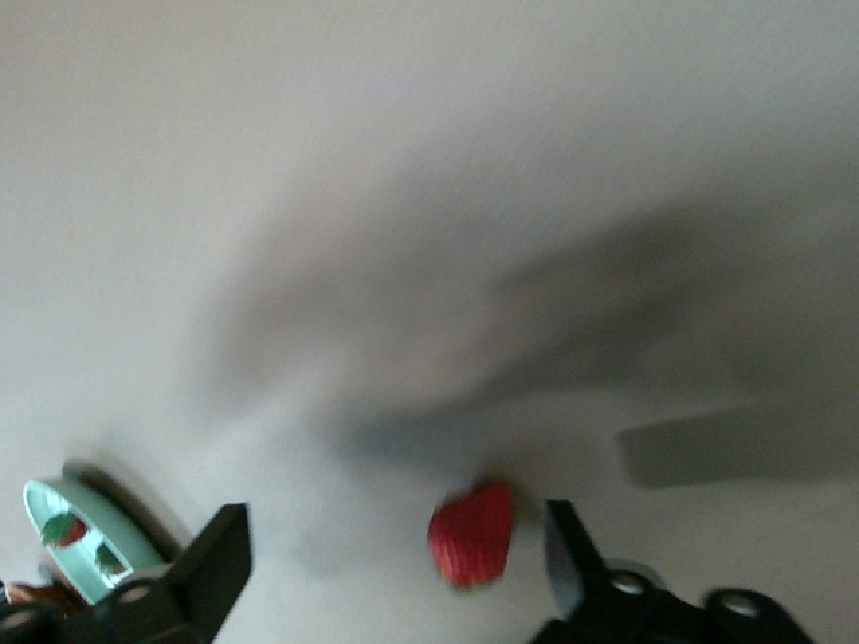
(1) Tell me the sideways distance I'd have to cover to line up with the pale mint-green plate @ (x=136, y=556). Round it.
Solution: left 0.20 meters
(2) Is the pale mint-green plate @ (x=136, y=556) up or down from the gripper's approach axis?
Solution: down
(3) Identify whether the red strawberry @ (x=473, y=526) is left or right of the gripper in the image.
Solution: right
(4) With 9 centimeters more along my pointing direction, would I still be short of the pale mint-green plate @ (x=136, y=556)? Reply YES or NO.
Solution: YES
